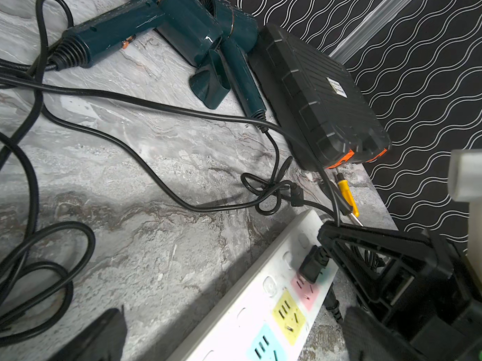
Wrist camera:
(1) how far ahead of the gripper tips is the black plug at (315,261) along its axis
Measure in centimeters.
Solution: 13.6 cm in the pointing direction.
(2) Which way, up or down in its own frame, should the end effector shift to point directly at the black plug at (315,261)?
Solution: Move down.
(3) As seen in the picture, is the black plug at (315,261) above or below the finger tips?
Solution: In the picture, the black plug at (315,261) is above the finger tips.
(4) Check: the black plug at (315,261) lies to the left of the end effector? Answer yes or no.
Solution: No.
